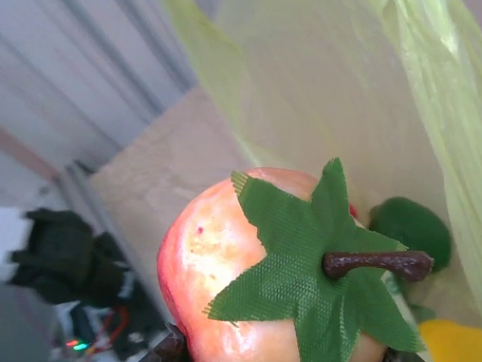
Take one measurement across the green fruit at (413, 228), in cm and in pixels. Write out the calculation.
Real size ~ 7.9 cm
Opposite edges: (378, 205), (451, 253)
Apparent size = sqrt((451 - 378)**2 + (253 - 205)**2) = 87 px
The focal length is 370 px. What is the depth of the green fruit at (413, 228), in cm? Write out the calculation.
Distance from the camera = focal length * real size / apparent size = 370 * 7.9 / 87 = 33.6 cm
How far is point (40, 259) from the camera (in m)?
0.370
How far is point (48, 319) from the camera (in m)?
0.521
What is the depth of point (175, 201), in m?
0.544
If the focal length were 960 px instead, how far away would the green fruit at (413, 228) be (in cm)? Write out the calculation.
Distance from the camera = focal length * real size / apparent size = 960 * 7.9 / 87 = 87.2 cm
